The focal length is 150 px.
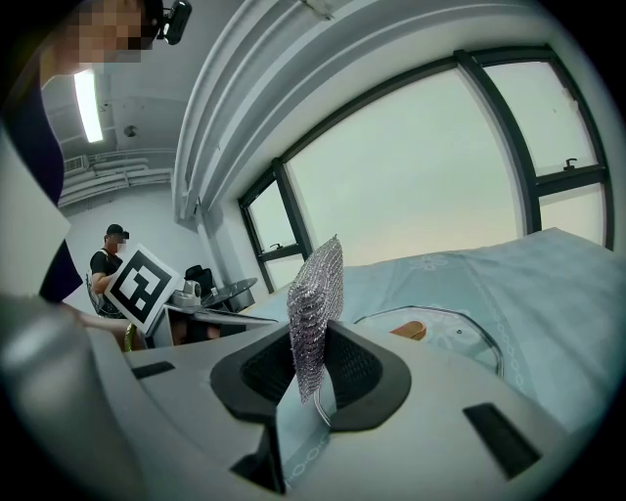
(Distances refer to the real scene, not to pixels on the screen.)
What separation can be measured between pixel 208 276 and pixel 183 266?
0.481 metres

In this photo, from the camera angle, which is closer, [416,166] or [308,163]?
[416,166]

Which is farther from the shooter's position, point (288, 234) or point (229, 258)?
point (229, 258)

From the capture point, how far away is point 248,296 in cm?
193.0

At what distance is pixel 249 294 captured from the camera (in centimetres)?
190.8

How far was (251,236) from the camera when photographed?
1.989 metres

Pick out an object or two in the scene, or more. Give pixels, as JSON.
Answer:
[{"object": "lid", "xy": [461, 341]}, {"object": "seated person", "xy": [106, 266]}]

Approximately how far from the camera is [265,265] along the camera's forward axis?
2.049 m

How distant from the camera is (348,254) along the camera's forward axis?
3.986 feet

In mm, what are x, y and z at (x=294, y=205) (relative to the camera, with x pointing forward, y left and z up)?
(1368, 157, 411)

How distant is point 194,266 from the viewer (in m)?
2.079

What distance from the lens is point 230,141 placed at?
107.9 cm

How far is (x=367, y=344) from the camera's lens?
6.4 cm

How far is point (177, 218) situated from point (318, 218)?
247.9 cm

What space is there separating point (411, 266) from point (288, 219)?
4.092 ft

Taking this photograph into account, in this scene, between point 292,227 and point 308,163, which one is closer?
point 308,163

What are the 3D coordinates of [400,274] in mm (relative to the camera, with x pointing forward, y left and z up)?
(502, -333, -95)

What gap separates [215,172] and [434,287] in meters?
2.096
